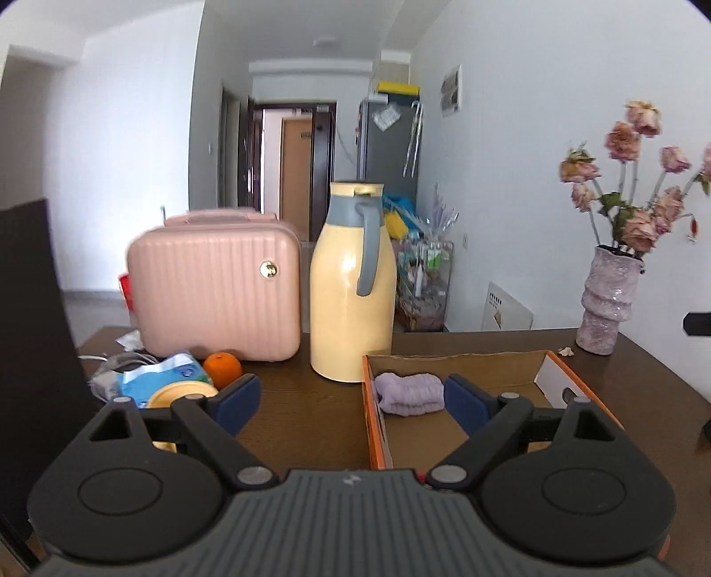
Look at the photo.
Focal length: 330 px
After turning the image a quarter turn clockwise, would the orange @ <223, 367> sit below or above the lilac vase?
above
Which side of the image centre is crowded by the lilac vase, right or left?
right
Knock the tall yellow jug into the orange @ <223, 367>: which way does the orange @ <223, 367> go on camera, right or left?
left
